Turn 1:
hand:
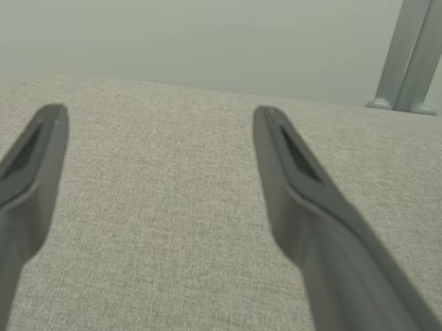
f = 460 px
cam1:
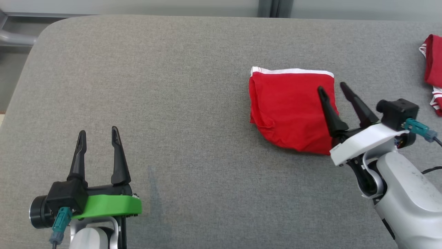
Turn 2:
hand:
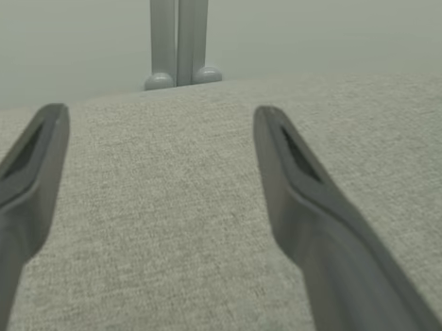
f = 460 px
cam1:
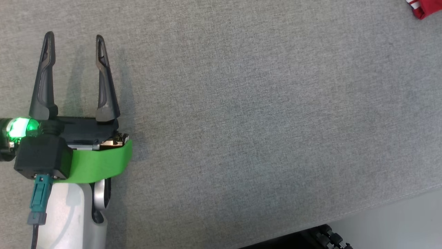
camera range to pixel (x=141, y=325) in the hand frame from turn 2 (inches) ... 5.7
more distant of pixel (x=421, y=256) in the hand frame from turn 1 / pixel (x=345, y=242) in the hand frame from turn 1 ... pixel (x=421, y=256) in the hand frame from turn 1
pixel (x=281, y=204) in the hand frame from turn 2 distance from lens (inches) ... 3.6
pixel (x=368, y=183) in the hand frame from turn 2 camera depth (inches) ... 8.3
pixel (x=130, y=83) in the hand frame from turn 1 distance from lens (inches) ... 18.1
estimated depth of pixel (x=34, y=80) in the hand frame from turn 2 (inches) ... 21.4
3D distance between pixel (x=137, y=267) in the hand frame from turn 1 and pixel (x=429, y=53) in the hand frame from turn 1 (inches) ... 24.9
